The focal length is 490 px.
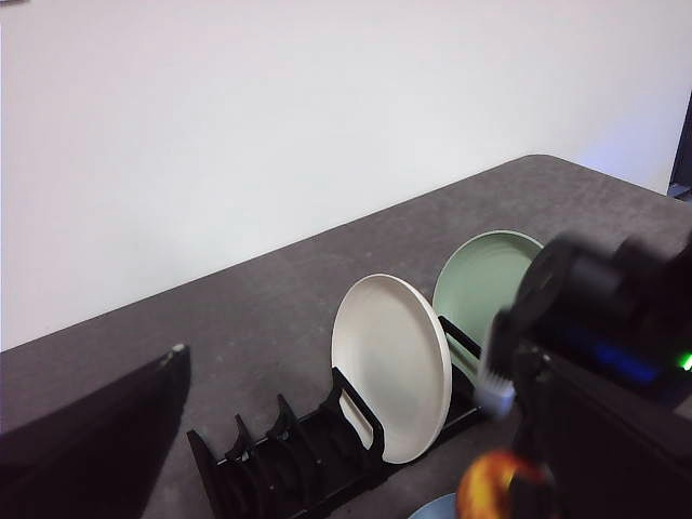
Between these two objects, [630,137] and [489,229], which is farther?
[630,137]

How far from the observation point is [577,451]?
10.5 cm

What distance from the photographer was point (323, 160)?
2.981ft

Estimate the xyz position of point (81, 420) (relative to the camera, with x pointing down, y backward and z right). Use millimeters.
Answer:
(29, -91, -50)

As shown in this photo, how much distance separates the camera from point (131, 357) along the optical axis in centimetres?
75.5

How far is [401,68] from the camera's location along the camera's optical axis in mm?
893

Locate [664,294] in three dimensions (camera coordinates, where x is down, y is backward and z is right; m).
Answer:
(0.016, -0.233, 0.147)

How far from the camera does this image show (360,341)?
0.592m

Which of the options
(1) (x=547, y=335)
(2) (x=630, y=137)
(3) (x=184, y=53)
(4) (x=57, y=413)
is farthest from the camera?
(2) (x=630, y=137)

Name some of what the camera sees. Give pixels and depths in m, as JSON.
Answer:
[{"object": "white plate", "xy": [391, 369], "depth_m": 0.554}]

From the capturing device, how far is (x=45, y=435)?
8.5 cm

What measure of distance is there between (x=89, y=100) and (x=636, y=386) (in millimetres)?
748

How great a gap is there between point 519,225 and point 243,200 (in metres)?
0.498

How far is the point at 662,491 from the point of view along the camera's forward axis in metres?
0.081

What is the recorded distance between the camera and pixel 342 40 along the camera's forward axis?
0.821 meters

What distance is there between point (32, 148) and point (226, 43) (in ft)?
1.033

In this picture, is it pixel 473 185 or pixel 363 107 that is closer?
pixel 363 107

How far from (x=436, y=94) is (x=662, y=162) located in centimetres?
84.5
